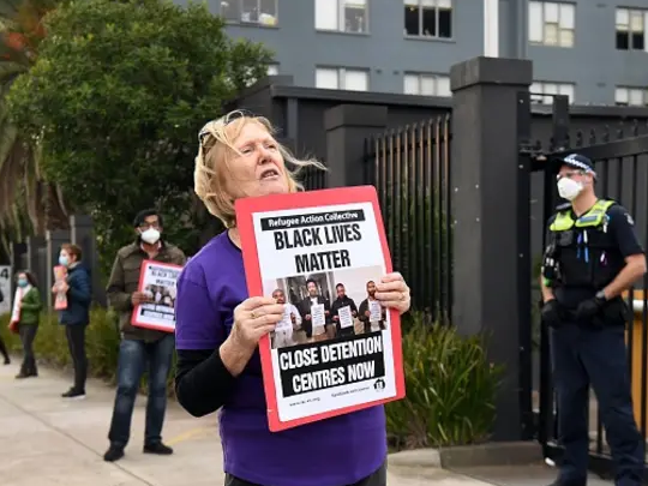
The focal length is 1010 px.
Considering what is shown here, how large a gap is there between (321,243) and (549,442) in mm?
5297

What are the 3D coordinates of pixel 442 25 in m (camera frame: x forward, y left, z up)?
(36.09, -4.23, 7.77)

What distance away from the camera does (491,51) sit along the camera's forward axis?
9546 mm

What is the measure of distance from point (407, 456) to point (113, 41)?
754 cm

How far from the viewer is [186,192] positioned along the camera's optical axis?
1387cm

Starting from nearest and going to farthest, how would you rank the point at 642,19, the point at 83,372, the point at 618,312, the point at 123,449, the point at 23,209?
the point at 618,312
the point at 123,449
the point at 83,372
the point at 23,209
the point at 642,19

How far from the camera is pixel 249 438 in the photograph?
276 centimetres

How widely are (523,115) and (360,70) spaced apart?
2743cm

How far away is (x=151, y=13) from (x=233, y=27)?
19733mm

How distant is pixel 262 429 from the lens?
2.74m

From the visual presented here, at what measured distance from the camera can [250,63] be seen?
553 inches

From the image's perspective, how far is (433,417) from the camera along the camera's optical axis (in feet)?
24.4

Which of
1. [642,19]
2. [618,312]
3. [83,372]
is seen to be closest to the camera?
[618,312]

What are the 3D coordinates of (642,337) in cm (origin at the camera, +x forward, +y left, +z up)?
(679, -214, -64)

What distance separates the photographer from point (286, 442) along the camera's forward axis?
273 centimetres

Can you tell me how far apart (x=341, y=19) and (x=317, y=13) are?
840 millimetres

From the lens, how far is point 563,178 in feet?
20.1

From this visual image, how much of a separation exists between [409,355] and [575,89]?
31483 millimetres

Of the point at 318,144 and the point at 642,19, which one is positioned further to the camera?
the point at 642,19

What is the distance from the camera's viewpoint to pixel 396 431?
25.1ft

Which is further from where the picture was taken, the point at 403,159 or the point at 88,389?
the point at 88,389

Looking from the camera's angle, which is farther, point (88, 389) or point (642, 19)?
point (642, 19)

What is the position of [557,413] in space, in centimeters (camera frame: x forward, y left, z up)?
(700, -162, -118)
